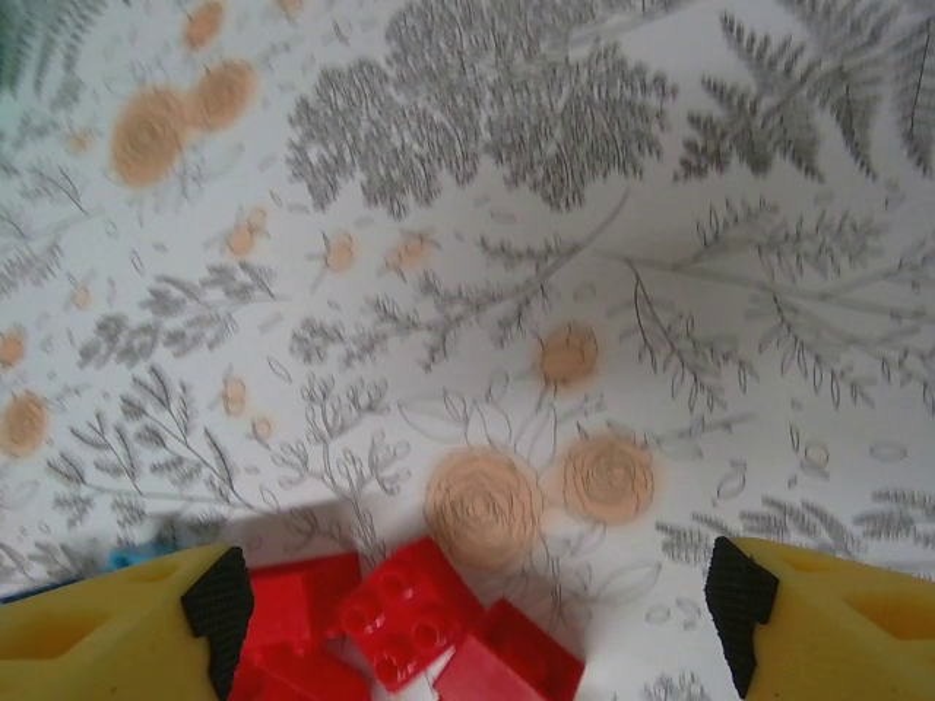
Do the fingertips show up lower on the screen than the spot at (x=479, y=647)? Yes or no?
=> no
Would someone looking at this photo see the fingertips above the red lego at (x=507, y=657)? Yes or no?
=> yes
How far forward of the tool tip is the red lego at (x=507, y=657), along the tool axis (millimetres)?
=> 29 mm
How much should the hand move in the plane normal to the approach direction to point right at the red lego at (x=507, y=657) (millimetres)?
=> right 8 mm, down 62 mm
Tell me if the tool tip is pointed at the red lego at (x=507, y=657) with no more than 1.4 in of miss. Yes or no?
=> no
